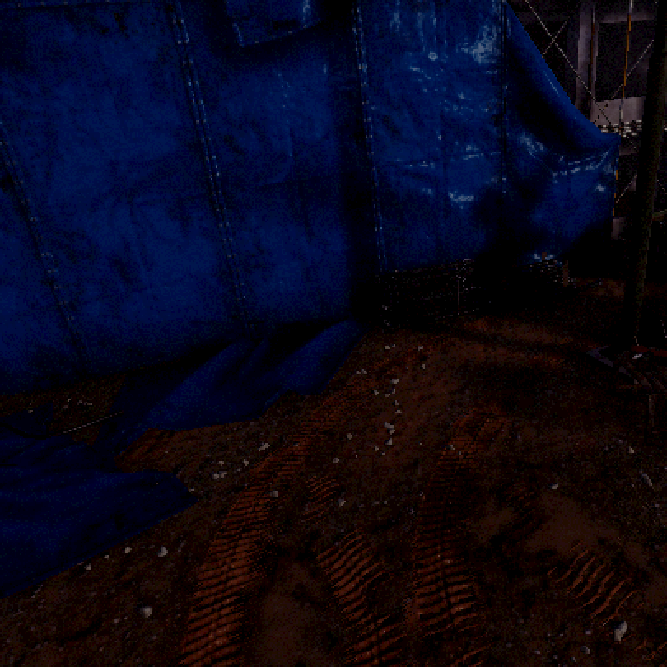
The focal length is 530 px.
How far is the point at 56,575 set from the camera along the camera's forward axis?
25.4ft

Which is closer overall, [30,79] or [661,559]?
[661,559]

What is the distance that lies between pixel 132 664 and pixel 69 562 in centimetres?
221

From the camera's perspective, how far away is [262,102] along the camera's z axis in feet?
42.4

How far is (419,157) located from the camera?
14.3 m

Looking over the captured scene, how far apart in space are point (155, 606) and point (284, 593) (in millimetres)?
1715

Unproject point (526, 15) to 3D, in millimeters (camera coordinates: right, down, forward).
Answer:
(6132, -9931, 16625)

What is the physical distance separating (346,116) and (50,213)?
722 centimetres

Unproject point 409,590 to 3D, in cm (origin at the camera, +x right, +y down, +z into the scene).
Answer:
(98, 324, 639)

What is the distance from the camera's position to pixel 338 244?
1451 cm

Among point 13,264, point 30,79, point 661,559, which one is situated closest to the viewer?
point 661,559

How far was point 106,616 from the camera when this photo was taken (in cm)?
698

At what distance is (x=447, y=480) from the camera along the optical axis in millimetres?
8182

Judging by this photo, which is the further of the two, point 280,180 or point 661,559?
point 280,180

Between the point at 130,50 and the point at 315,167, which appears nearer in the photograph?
the point at 130,50

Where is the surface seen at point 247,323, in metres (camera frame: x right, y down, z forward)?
(-2.23, -0.23, 14.61)

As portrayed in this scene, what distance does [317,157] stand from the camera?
13622 millimetres

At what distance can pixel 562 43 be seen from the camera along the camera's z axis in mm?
20239

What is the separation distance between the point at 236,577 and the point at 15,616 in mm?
2889

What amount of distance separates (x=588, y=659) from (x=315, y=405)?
6.92 m

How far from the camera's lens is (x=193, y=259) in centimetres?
1371

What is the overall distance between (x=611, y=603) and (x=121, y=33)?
13527mm

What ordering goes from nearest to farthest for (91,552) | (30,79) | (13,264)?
(91,552) → (30,79) → (13,264)
